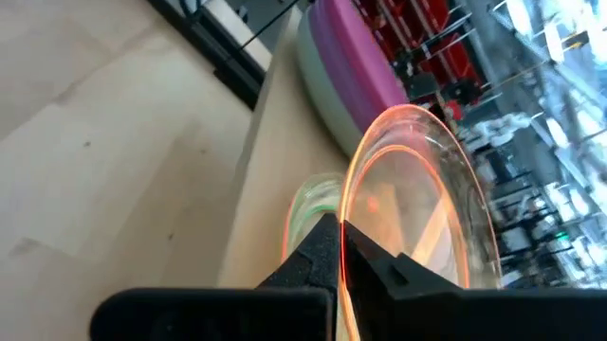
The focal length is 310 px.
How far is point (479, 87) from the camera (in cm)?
366.7
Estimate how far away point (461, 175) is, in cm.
17.7
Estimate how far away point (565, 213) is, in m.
3.974
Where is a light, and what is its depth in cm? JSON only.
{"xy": [557, 133], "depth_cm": 398.2}
